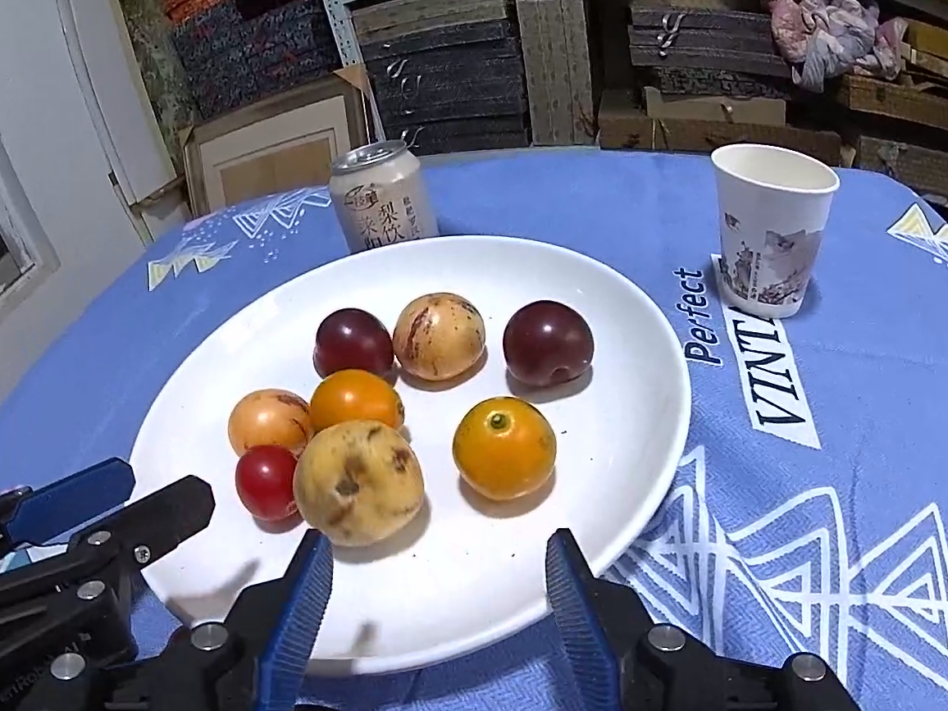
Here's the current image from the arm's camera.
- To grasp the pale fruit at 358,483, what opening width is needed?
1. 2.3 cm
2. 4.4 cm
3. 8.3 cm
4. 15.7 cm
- 2
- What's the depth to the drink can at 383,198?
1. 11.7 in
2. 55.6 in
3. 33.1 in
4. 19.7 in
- 1
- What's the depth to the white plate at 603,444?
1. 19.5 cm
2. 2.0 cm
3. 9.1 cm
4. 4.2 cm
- 1
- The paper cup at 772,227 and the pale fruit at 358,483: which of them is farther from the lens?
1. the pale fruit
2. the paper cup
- 2
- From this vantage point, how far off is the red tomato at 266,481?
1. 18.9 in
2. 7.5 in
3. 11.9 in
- 2
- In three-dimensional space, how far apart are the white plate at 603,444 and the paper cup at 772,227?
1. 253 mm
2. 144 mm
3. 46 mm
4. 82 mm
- 2
